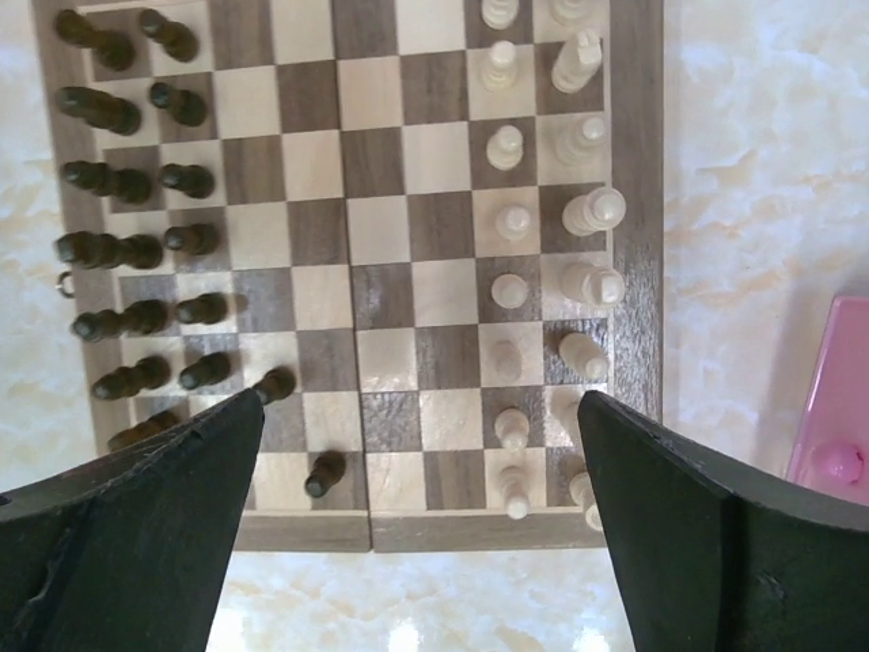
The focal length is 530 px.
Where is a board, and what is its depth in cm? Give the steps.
Pixel: (357, 200)
Opposite edges: (74, 275), (660, 275)
Size in pixels = 660 - 74 = 586 px
Real size ~ 28.5 cm
Distance = focal length * real size / size in pixels = 530 * 28.5 / 586 = 25.8 cm
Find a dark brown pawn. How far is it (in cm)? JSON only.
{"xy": [179, 41], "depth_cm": 23.2}
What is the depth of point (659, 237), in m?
0.240
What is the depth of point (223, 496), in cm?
12.0
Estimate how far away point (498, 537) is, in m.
0.265
